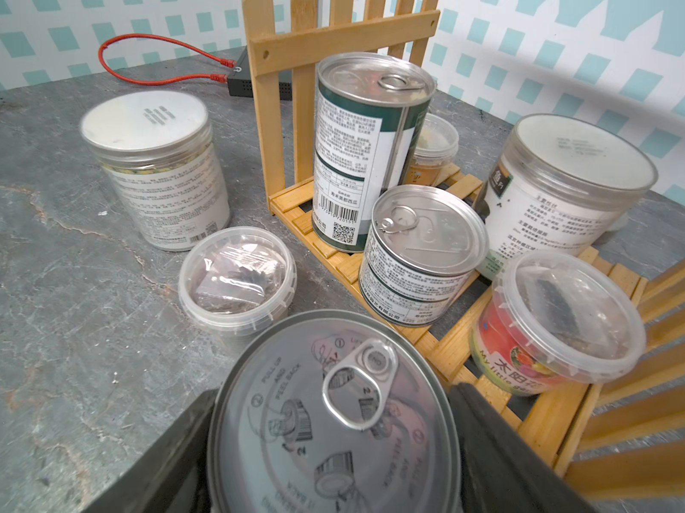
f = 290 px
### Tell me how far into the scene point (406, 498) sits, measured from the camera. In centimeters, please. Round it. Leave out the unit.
7

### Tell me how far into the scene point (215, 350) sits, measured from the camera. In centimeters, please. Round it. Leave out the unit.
21

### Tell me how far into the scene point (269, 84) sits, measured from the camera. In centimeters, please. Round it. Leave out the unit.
21

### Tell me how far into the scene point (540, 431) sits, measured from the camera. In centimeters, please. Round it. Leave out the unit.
18

